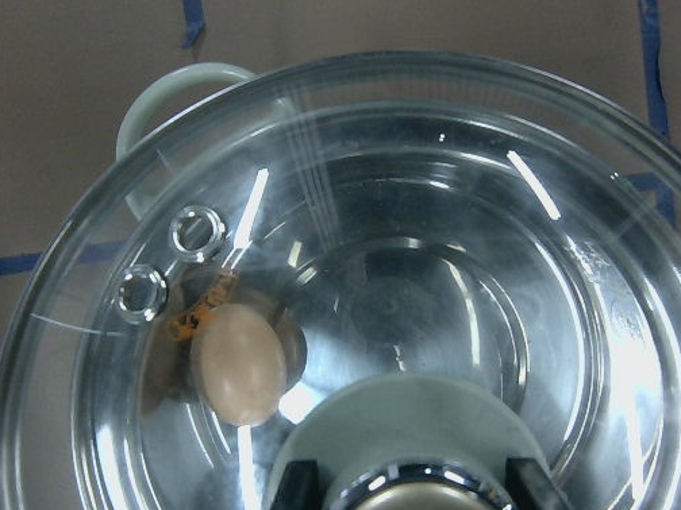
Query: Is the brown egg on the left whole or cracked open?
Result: The brown egg looks whole.
Query: How far into the scene is the spot seen at (604,279), counting from the camera (mm)? Leave out the unit.
Result: 242
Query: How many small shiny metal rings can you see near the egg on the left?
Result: There are two small shiny metal rings.
Query: Need depth of the spot seen at (239,367) from the camera. Measure in mm. Leave out the unit.
Result: 281
Query: Give the depth of the surface at (524,306) relative to the camera. Measure in mm. Leave out the unit.
Result: 289
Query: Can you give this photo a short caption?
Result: Brown egg beneath a clear, shiny round surface
Query: How far back from the lens is the surface at (112,35) (mm)? Leave out the unit.
Result: 347
